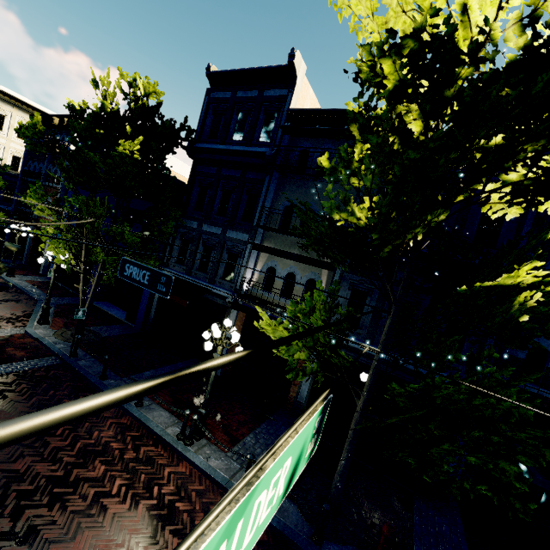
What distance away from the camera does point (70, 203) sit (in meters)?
10.7

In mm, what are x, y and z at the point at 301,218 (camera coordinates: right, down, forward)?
(691, -1485, 7254)

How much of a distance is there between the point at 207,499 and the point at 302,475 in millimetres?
2808

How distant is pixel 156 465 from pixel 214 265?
27.3 feet

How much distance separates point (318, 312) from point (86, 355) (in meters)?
9.64

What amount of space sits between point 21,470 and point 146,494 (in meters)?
2.71

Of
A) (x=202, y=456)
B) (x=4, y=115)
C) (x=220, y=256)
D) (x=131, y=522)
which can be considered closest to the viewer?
(x=131, y=522)

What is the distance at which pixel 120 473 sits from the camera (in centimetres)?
655

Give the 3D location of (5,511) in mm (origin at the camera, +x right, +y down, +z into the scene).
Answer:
(-5052, 4439, 5156)

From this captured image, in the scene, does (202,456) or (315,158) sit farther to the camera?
(315,158)

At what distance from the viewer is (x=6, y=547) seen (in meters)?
4.65

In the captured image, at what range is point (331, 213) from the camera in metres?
6.00

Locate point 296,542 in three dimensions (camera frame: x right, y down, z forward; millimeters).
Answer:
(473, 5776, 5934)

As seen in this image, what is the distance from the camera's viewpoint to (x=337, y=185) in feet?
36.7

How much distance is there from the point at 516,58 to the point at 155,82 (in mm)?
11196

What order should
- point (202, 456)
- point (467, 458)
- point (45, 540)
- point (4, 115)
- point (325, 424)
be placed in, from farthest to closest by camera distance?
point (4, 115) → point (325, 424) → point (202, 456) → point (45, 540) → point (467, 458)

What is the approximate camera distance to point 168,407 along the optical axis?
9273mm

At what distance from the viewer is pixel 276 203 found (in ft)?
40.7

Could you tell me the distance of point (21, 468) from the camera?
6031mm

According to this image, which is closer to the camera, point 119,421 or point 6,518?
point 6,518

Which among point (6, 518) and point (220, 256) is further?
point (220, 256)

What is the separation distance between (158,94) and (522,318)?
12.7 meters

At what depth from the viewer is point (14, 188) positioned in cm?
2602
